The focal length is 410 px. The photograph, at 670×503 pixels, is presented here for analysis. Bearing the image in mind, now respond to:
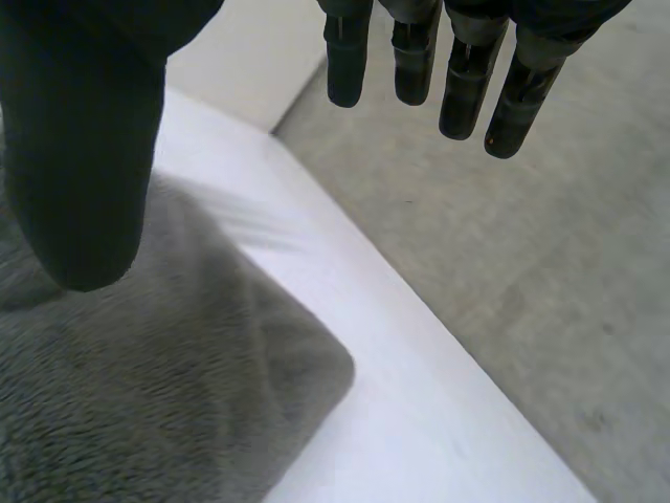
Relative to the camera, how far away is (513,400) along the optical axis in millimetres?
598

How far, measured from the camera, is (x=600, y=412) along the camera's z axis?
541mm

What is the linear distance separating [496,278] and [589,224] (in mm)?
146

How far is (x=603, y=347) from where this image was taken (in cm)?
54.7

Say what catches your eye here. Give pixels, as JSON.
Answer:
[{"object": "cloth", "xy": [137, 399]}]

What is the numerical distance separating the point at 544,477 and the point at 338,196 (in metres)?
0.549

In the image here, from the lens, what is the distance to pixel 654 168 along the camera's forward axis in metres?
0.537

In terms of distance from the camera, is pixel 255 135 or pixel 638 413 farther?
pixel 255 135

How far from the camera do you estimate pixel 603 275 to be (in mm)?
556

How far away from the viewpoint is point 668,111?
1.757 ft

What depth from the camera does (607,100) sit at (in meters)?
0.575

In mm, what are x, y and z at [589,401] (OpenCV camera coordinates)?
(347, 206, 548)

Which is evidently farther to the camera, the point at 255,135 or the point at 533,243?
the point at 255,135

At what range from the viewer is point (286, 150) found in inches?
34.57

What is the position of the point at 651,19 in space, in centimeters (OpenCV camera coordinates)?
(43.5, -31.0, 55.6)

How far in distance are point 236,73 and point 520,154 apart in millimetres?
517
